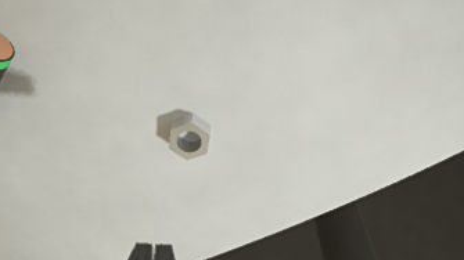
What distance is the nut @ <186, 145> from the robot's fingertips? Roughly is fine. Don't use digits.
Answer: nine centimetres
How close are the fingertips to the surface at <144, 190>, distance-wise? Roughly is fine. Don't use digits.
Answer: ten centimetres
